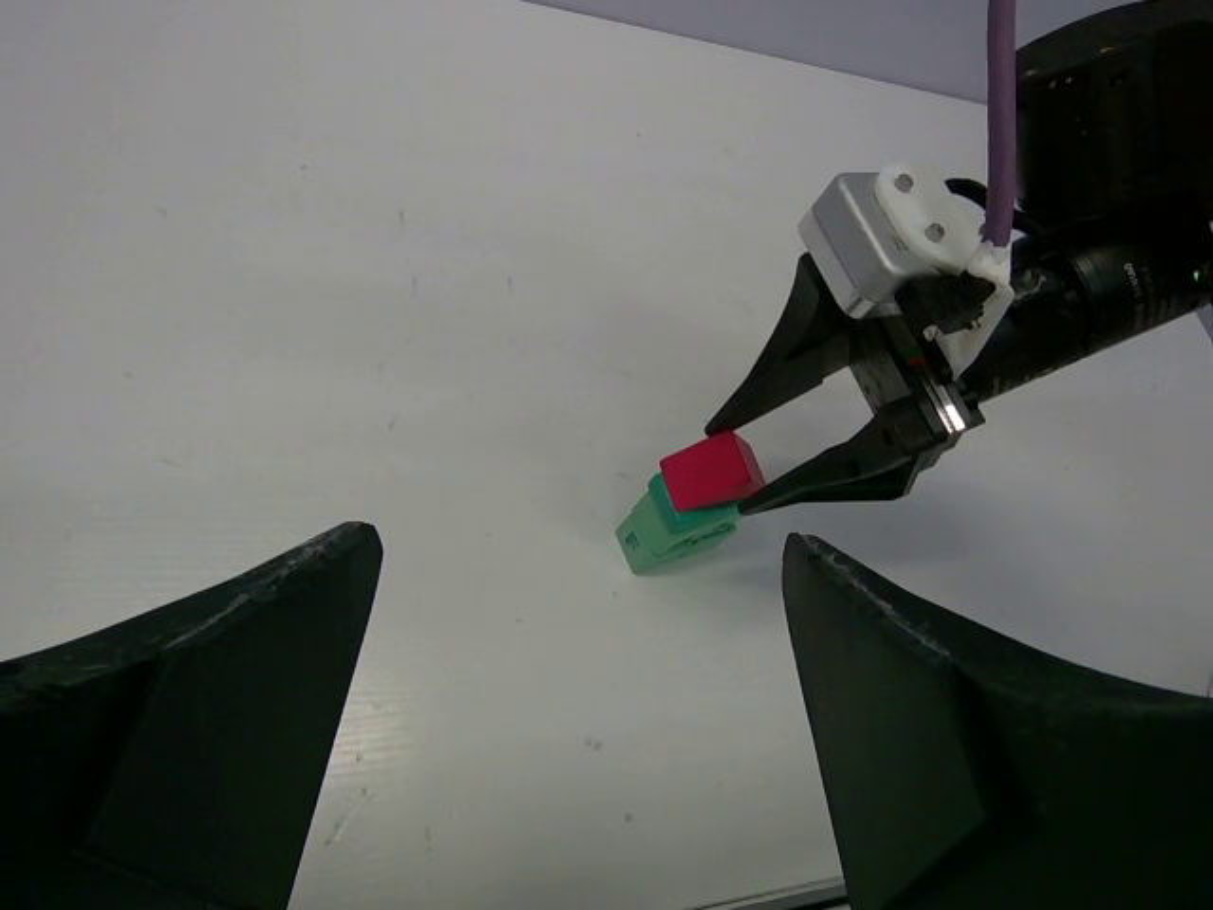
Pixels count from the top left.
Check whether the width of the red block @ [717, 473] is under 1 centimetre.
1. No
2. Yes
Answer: 1
